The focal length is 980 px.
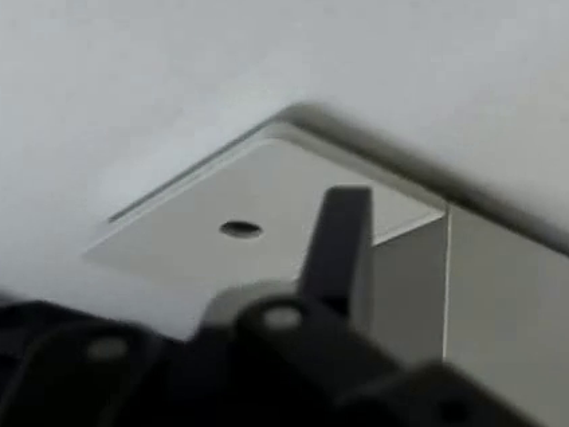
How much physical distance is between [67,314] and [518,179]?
1.138 feet

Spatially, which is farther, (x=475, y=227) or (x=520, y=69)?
(x=475, y=227)

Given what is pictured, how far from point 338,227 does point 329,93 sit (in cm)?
28.0

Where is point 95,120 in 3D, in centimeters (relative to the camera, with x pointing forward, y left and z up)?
(46.1, 8.3, 4.3)

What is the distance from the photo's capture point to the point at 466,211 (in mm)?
466

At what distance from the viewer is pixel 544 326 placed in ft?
1.547

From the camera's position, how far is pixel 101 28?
1.301ft

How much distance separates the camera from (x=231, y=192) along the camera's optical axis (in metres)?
0.469

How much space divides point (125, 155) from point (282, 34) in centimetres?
13.4

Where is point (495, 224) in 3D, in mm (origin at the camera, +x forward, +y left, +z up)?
(475, -103, -6)

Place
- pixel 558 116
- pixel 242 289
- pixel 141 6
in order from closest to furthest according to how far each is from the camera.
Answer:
pixel 141 6 < pixel 558 116 < pixel 242 289

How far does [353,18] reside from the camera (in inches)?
14.47

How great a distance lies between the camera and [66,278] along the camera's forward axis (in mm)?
646

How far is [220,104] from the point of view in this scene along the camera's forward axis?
436mm

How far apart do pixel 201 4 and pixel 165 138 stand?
4.22 inches

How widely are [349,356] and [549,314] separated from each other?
0.389 metres

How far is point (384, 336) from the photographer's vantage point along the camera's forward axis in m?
0.468

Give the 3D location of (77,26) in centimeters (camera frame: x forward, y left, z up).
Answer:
(39.7, 7.9, 7.3)

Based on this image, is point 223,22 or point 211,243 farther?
point 211,243

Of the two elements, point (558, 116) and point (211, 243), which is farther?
point (211, 243)

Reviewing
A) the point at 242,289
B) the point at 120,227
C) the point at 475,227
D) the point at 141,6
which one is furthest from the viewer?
the point at 242,289

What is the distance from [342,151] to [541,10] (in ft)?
0.395

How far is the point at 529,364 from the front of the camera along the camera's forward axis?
456 millimetres
